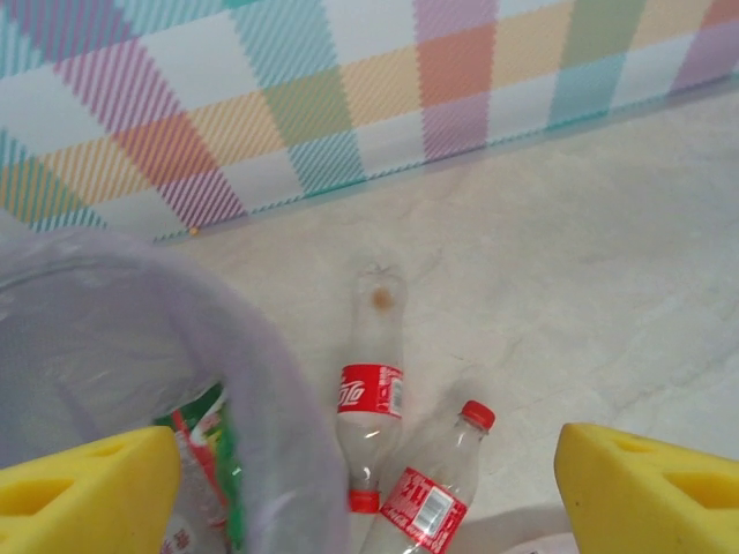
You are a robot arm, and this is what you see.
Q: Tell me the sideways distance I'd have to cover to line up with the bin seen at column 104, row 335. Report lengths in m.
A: 0.182 m to the left
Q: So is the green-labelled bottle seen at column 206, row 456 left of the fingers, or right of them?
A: Left
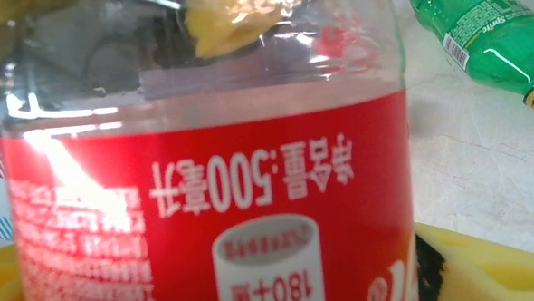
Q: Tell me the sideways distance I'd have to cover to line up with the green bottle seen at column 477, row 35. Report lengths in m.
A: 0.177 m to the right
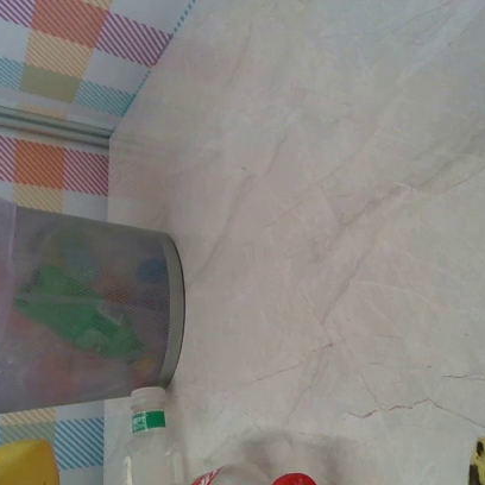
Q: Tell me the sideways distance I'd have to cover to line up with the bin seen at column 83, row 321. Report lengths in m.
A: 0.179 m to the left
